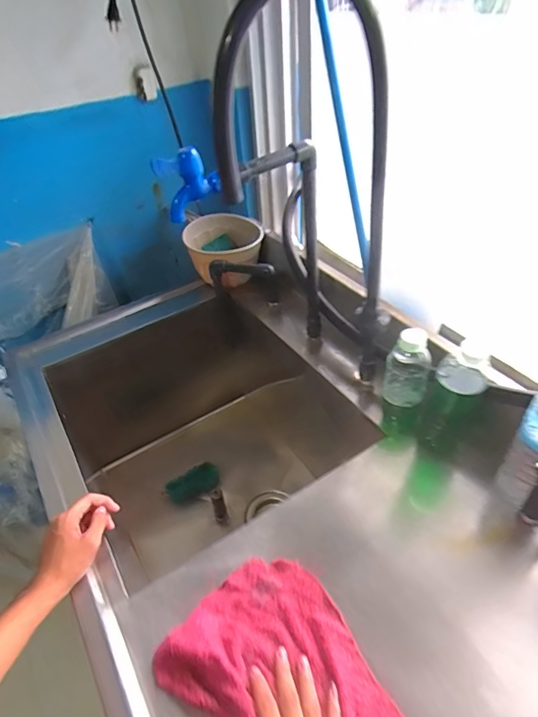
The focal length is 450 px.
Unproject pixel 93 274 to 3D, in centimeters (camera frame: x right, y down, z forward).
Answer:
(-40.0, -19.2, 102.9)

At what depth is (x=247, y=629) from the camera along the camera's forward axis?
1.666 ft

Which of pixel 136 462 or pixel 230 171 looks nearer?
pixel 230 171

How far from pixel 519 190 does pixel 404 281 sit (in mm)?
330

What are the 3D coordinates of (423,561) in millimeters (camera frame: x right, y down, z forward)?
(195, 257, 565)

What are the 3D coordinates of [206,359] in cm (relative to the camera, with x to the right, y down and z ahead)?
(-15.9, 0.2, 115.2)

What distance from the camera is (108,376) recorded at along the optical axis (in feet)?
3.542

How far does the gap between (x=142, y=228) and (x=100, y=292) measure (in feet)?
0.593

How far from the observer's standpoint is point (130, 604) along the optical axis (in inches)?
21.36

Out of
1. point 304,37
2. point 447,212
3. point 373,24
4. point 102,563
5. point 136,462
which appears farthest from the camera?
point 136,462

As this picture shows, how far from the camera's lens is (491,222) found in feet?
3.268

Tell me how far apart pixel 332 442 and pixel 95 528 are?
0.711m

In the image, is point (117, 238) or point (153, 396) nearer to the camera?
point (117, 238)

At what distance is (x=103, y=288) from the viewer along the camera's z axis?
3.546 feet

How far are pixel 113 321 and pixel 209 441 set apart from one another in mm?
403

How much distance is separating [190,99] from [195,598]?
3.069 ft

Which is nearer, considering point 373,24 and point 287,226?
point 373,24

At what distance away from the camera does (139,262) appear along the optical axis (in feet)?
3.636

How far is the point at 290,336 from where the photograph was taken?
1028 millimetres

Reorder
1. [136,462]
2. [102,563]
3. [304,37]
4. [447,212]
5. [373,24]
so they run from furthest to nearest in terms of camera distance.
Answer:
[136,462] > [447,212] > [304,37] > [102,563] > [373,24]

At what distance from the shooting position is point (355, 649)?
486 mm

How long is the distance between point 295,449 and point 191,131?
0.807 meters

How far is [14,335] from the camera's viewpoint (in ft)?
3.404
